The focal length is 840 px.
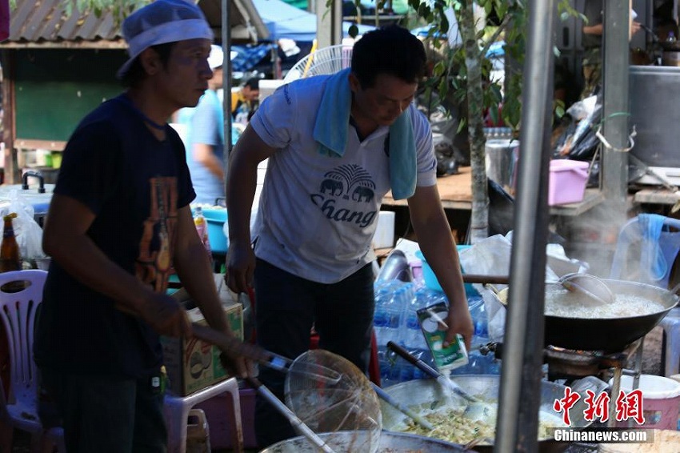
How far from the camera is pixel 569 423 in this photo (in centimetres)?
309

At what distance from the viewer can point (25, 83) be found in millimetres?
8734

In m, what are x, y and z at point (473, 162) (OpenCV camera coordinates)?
(0.90, -0.43, 5.70)

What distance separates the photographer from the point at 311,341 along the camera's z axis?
4113 mm

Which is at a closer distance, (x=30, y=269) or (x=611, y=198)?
(x=30, y=269)

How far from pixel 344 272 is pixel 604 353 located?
1073 mm

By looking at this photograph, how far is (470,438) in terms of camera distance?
3031 mm

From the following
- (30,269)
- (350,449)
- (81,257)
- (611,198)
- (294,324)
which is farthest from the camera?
(611,198)

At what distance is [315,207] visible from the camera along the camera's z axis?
9.52 feet

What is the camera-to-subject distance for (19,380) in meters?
3.47

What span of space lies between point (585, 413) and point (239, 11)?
583 centimetres

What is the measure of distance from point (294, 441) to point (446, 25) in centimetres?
328

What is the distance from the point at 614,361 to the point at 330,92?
1448 millimetres

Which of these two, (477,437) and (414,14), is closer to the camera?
(477,437)

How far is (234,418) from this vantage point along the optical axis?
3836mm

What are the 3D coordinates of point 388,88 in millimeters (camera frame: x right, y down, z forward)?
(151, -431, 2629)

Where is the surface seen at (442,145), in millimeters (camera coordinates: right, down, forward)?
(937, -746, 7738)

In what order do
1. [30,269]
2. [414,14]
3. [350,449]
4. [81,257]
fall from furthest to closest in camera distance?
[414,14] > [30,269] > [350,449] > [81,257]

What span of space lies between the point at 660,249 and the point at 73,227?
171 inches

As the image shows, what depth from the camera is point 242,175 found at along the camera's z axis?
2916 mm

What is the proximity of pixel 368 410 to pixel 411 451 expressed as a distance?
18 centimetres

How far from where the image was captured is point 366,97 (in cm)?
271
